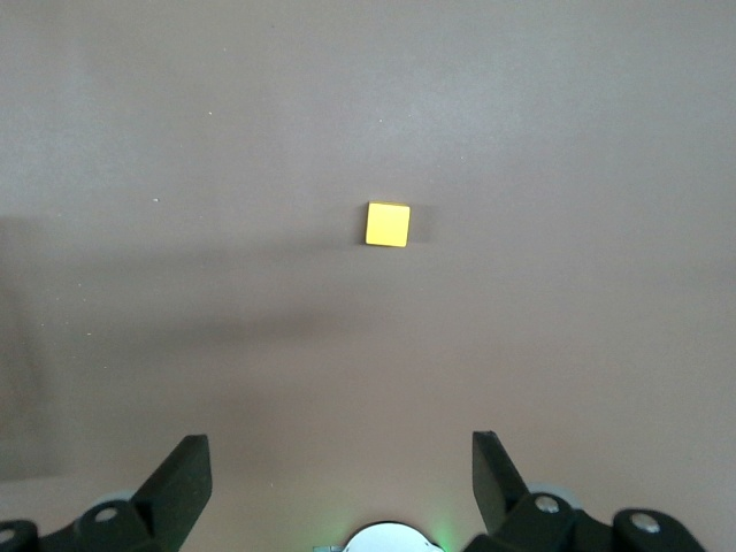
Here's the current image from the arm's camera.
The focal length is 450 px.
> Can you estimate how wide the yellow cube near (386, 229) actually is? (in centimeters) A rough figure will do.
5 cm
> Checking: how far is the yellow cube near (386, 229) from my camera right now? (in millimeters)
542 mm
